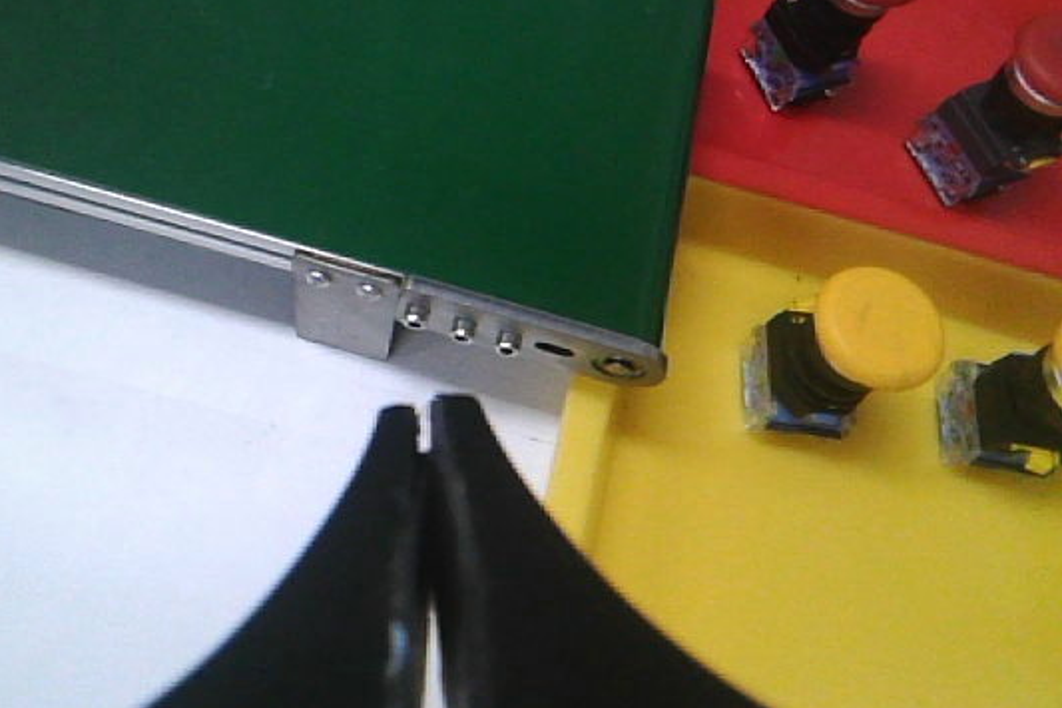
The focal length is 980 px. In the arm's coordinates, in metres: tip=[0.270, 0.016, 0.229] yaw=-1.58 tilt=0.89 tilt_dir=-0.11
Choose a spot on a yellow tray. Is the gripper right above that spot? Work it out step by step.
Yellow tray: pixel (857, 573)
Where the gripper would land: (364, 670)
Error right in the picture ≈ 0.161 m
Error up in the picture ≈ 0.028 m
Picture right, in the arm's axes = (cos(yaw), sin(yaw)) = (cos(-1.58), sin(-1.58)) = (-0.009, -1.000)
Picture up, in the arm's axes = (-sin(yaw), cos(yaw)) = (1.000, -0.009)
Move = error right · picture right + error up · picture up = 0.161 · (-0.009, -1.000) + 0.028 · (1.000, -0.009) = (0.027, -0.161) m
New position = tip + move = (0.270, 0.016) + (0.027, -0.161) = (0.297, -0.145) m
Length of the move = √(0.027² + (-0.161)²) = 0.163 m
Lined up (within 0.02 m)? 0.163 ≥ 0.02, so no
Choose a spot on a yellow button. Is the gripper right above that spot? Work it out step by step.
Yellow button: pixel (879, 334)
Where the gripper would land: (364, 670)
Error right in the picture ≈ 0.143 m
Error up in the picture ≈ 0.080 m
Picture right, in the arm's axes = (cos(yaw), sin(yaw)) = (cos(-1.58), sin(-1.58)) = (-0.009, -1.000)
Picture up, in the arm's axes = (-sin(yaw), cos(yaw)) = (1.000, -0.009)
Move = error right · picture right + error up · picture up = 0.143 · (-0.009, -1.000) + 0.080 · (1.000, -0.009) = (0.079, -0.144) m
New position = tip + move = (0.270, 0.016) + (0.079, -0.144) = (0.349, -0.128) m
Length of the move = √(0.079² + (-0.144)²) = 0.164 m
Lined up (within 0.02 m)? 0.164 ≥ 0.02, so no
